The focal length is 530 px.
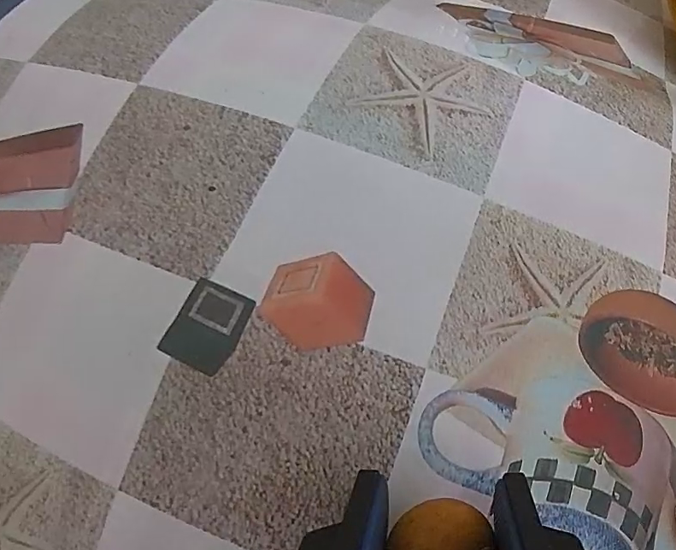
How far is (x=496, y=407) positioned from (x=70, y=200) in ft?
0.497

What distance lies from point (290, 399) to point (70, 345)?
6.9 cm

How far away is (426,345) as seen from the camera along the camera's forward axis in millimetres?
142

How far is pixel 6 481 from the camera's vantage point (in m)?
0.122

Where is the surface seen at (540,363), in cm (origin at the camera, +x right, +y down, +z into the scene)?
(5.7, 2.5, 14.0)

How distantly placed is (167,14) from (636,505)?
0.253m

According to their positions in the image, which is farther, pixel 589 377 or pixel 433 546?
pixel 589 377

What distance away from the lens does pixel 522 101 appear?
0.606 feet

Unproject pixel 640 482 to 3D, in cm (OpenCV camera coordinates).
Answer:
(8.5, 5.8, 12.3)

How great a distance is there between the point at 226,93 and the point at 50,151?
69 mm

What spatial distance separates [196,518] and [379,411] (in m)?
0.056

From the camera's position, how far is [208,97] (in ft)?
0.589

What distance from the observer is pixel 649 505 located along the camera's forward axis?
0.394 ft

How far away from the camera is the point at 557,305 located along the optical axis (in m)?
0.148

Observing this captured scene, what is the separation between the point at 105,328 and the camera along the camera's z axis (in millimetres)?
143

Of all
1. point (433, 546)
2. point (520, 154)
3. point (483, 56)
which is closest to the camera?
point (433, 546)

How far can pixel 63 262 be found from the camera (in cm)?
15.3

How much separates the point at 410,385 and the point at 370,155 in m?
0.077

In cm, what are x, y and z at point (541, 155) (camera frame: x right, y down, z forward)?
(7.0, -4.4, 17.3)

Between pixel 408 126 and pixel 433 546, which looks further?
pixel 408 126

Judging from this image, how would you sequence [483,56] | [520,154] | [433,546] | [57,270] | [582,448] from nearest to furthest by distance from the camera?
[433,546], [582,448], [57,270], [520,154], [483,56]

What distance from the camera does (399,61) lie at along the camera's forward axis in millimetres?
190
